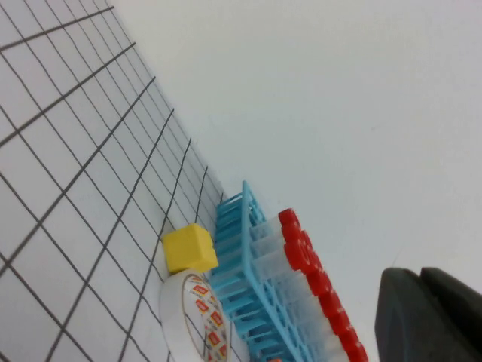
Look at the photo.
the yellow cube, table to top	3.6 centimeters
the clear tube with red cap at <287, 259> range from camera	46.5 centimeters
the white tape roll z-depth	42.6 centimeters
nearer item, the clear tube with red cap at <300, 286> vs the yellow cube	The yellow cube
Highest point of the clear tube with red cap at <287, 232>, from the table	10.7 centimeters
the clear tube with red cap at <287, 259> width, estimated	2.7 centimeters
